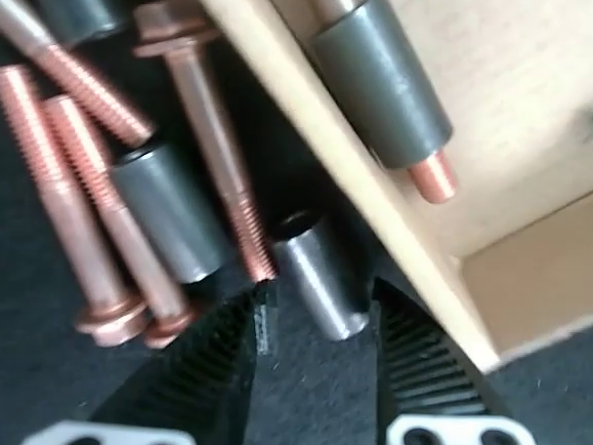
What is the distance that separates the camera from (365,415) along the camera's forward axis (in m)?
0.176

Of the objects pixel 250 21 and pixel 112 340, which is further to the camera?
pixel 112 340

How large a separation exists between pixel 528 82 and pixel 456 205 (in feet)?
0.124

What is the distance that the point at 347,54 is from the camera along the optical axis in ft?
0.330

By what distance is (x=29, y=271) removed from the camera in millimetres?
145

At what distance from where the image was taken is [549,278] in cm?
12.5

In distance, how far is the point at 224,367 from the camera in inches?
3.83

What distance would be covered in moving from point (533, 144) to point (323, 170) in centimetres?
5.9

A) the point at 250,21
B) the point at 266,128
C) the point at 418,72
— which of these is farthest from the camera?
the point at 266,128

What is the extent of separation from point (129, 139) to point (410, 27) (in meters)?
0.076

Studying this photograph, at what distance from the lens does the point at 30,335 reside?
0.155m

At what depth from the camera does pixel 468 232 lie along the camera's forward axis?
0.141m

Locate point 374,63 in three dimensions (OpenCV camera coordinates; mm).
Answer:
(17, -35, 101)

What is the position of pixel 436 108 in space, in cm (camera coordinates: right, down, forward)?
(3.3, -2.7, 10.9)

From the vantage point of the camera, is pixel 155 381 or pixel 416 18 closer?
pixel 155 381

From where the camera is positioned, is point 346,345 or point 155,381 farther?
point 346,345

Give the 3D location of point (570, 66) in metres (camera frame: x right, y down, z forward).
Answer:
(0.072, -0.041, 0.121)

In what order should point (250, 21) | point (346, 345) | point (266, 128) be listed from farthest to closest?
point (346, 345), point (266, 128), point (250, 21)

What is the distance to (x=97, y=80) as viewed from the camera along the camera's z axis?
0.115 meters

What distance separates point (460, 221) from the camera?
0.140 meters

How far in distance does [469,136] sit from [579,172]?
35 millimetres

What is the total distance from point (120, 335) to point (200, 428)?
0.065 m

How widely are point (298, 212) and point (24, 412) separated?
0.126 metres
